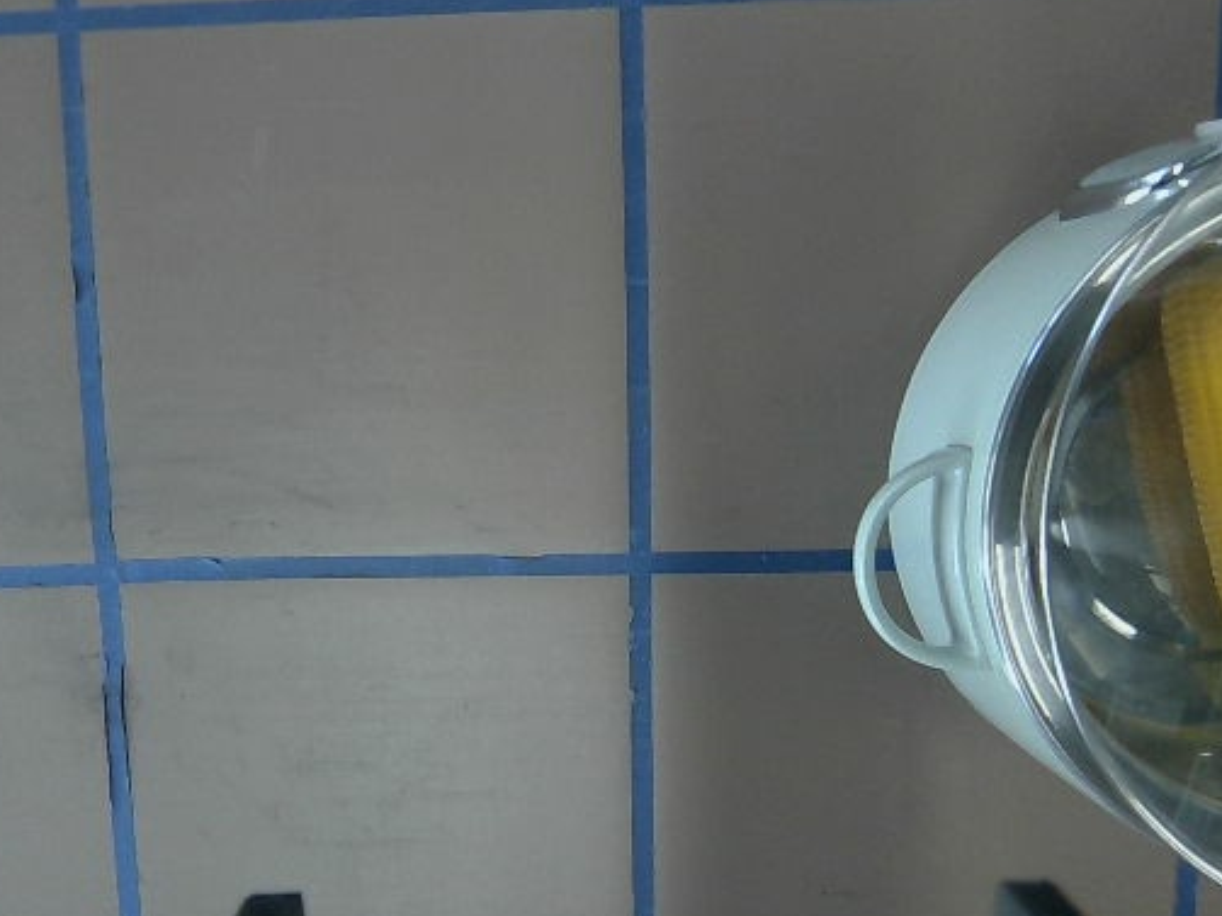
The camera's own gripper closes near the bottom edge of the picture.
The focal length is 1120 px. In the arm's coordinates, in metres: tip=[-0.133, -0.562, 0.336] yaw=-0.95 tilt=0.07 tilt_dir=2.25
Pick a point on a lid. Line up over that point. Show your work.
Lid: pixel (1181, 445)
Spot straight below the gripper: (632, 557)
Offset right in the image: about 0.208 m
Offset up in the image: about 0.050 m
Image right, in the arm's axes = (cos(yaw), sin(yaw)) = (cos(-0.95), sin(-0.95)) = (0.582, -0.813)
Image up, in the arm's axes = (-sin(yaw), cos(yaw)) = (0.813, 0.582)
Move = offset right * image right + offset up * image up = 0.208 * (0.582, -0.813) + 0.050 * (0.813, 0.582) = (0.162, -0.140) m
Goal = tip + move = (-0.133, -0.562) + (0.162, -0.140) = (0.029, -0.702) m
Length of the move = sqrt(0.162^2 + (-0.140)^2) = 0.214 m
Lined up already (within 0.02 m)? 0.214 >= 0.02, so no
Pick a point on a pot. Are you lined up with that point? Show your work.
Pot: pixel (1062, 353)
Spot straight below the gripper: (632, 557)
Offset right in the image: about 0.131 m
Offset up in the image: about 0.083 m
Image right, in the arm's axes = (cos(yaw), sin(yaw)) = (cos(-0.95), sin(-0.95)) = (0.582, -0.813)
Image up, in the arm's axes = (-sin(yaw), cos(yaw)) = (0.813, 0.582)
Move = offset right * image right + offset up * image up = 0.131 * (0.582, -0.813) + 0.083 * (0.813, 0.582) = (0.144, -0.058) m
Goal = tip + move = (-0.133, -0.562) + (0.144, -0.058) = (0.011, -0.620) m
Length of the move = sqrt(0.144^2 + (-0.058)^2) = 0.155 m
Lined up (within 0.02 m)? 0.155 >= 0.02, so no
